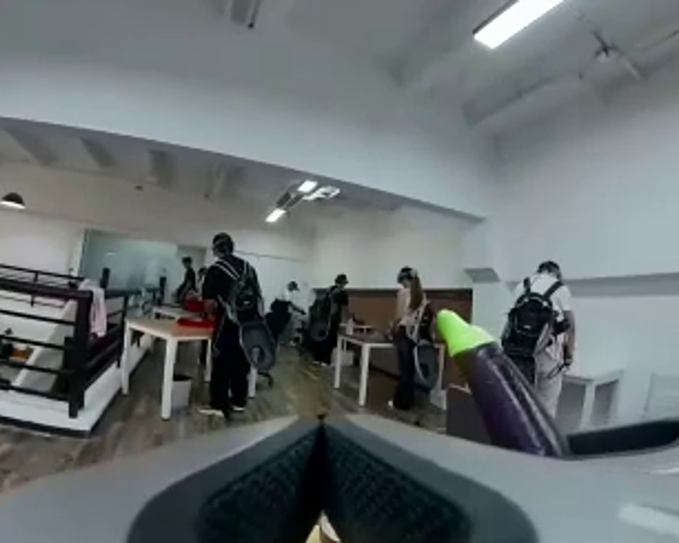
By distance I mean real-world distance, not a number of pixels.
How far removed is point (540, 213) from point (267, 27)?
2947 mm

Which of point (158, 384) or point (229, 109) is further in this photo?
point (158, 384)

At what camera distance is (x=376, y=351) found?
5.419 metres

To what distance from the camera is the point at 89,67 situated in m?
1.839

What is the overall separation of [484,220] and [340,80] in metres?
1.961

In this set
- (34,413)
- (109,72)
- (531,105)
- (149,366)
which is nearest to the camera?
(34,413)

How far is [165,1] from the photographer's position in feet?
6.741

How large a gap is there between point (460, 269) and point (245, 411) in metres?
2.876

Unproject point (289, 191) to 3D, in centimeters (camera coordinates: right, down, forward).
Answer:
(-74.5, -119.5, 486.8)

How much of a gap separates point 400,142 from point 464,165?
30.81 inches

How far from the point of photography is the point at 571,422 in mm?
2402

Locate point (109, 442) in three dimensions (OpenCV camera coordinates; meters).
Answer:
(-1.457, 1.111, 1.765)

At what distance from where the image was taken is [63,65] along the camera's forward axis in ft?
5.749

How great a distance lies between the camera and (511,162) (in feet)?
10.339

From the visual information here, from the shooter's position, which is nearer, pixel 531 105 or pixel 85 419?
pixel 85 419

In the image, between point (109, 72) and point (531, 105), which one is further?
point (531, 105)

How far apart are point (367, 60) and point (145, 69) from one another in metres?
1.930

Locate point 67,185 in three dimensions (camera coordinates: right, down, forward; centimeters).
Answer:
(-407.8, -127.2, 408.7)

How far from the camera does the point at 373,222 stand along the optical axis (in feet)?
18.349

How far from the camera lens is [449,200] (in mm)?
3050

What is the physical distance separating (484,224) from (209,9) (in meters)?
3.236

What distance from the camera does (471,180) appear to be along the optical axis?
319.7cm

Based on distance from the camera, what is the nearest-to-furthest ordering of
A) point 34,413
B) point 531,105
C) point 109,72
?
point 34,413 → point 109,72 → point 531,105
